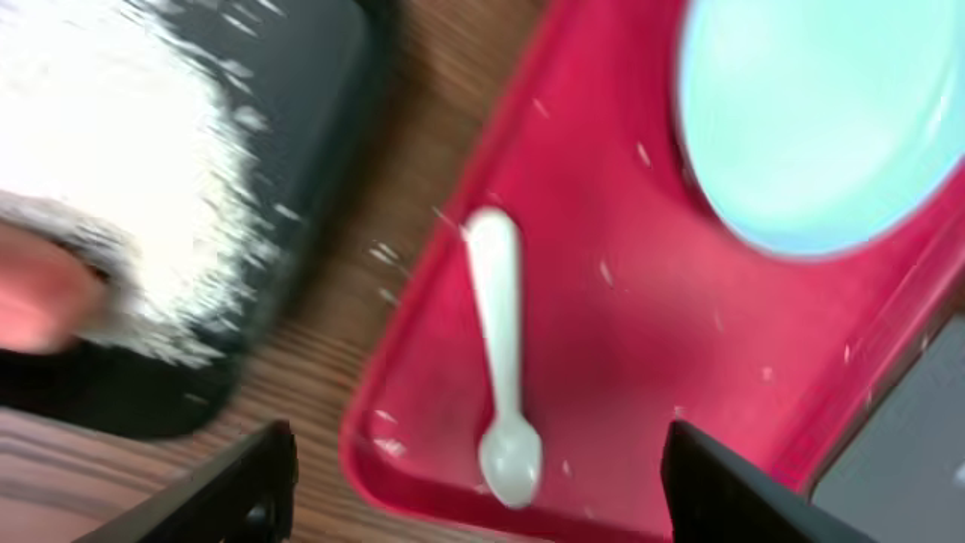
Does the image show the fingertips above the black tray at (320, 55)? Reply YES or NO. NO
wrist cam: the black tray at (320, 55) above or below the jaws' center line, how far up: 6.5 cm
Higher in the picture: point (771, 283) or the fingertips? point (771, 283)
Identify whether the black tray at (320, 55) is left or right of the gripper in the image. left
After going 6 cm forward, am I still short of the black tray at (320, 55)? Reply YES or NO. YES
